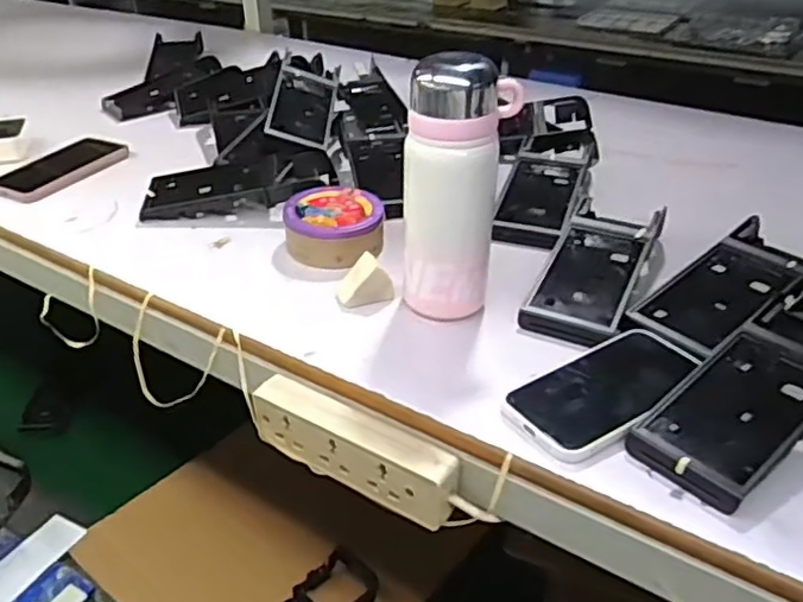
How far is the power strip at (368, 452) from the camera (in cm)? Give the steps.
Edge pixels: (252, 397), (453, 498)
Physical span ≈ 16.7 cm
Span in pixels = √((453 − 252)² + (498 − 397)²) = 225 px
Focal length ≈ 720 px
Depth = focal length × physical span / span in pixels = 720 × 16.7 / 225 = 53.4 cm
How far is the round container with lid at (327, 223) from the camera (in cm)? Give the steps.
Edge pixels: (281, 217), (385, 217)
Physical span ≈ 10.0 cm
Span in pixels = 385 − 281 = 104 px
Depth = focal length × physical span / span in pixels = 720 × 10.0 / 104 = 69.2 cm
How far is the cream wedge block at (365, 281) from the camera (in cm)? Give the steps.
Edge pixels: (335, 293), (395, 293)
Physical span ≈ 5.2 cm
Span in pixels = 395 − 335 = 60 px
Depth = focal length × physical span / span in pixels = 720 × 5.2 / 60 = 62.4 cm
